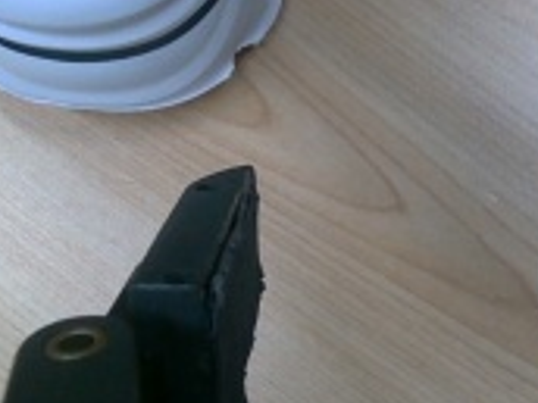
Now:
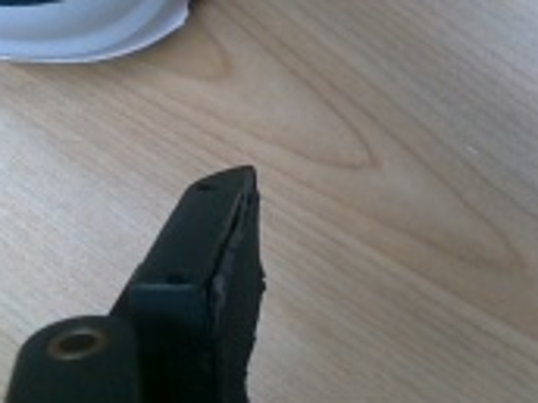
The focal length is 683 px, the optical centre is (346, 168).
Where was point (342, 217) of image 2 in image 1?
[370, 256]
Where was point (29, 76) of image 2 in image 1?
[84, 120]
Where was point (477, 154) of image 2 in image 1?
[495, 200]
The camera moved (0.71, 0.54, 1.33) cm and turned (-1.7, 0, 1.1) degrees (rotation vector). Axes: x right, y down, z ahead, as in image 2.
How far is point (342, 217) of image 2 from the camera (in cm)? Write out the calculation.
In image 1: (370, 256)
Lens distortion: small
With the camera's turn undone = (370, 256) rotated by (1.7, 0, -1.1) degrees = (371, 235)
Disparity in x = 371 − 342 = 29 px
Pixels from centre = 371 − 346 = 25 px
Depth = (focal length × move right − pixels from centre × move ahead) ÷ disparity = (683 × 0.71 − 25 × 1.33) ÷ 29 = (484.93 − 33.25) ÷ 29 = 451.68 ÷ 29 = 15.6 cm
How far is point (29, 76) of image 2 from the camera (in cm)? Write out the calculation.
In image 1: (84, 120)
Lens distortion: small
With the camera's turn undone = (84, 120) rotated by (1.7, 0, -1.1) degrees = (82, 105)
Disparity in x = 82 − 29 = 53 px
Pixels from centre = 82 − 346 = -264 px
Depth = (focal length × move right − pixels from centre × move ahead) ÷ disparity = (683 × 0.71 − (-264) × 1.33) ÷ 53 = (484.93 − (-351.12)) ÷ 53 = 836.05 ÷ 53 = 15.8 cm
